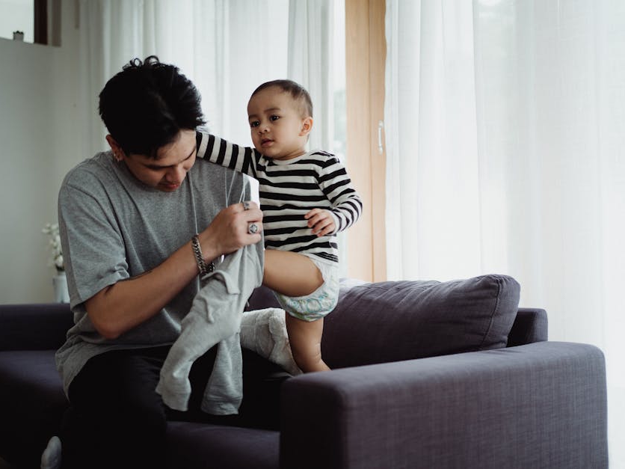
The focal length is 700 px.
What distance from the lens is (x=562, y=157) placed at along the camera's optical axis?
2.03 meters

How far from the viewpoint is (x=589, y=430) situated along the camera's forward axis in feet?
5.10

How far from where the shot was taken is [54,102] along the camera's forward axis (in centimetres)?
482

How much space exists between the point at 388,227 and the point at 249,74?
127 cm

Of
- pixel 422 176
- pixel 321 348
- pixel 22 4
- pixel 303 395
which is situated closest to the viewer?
pixel 303 395

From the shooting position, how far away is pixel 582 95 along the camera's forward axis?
199cm

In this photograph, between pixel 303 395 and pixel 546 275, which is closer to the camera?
pixel 303 395

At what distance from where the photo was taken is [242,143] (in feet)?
11.5

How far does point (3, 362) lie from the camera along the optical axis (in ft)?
8.24

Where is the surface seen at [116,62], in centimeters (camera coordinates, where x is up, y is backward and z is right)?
(110, -448, -125)

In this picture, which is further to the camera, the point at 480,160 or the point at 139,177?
the point at 480,160

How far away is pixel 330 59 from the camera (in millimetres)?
3014

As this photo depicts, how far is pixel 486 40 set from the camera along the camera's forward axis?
7.34ft

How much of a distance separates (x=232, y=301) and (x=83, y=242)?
0.40m

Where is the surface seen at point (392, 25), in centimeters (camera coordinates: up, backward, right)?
(79, -266, 30)

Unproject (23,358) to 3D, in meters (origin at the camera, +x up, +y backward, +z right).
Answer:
(-0.46, -2.58, -1.07)

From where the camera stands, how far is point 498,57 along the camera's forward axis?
221 cm

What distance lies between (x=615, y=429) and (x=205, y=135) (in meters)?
1.36

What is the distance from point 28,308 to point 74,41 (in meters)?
2.73

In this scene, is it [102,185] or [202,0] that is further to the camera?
[202,0]

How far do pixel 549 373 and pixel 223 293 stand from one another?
2.29 feet

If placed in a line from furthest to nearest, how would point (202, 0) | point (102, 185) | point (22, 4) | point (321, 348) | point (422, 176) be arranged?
point (22, 4) → point (202, 0) → point (422, 176) → point (321, 348) → point (102, 185)

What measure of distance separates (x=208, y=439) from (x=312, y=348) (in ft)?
1.29
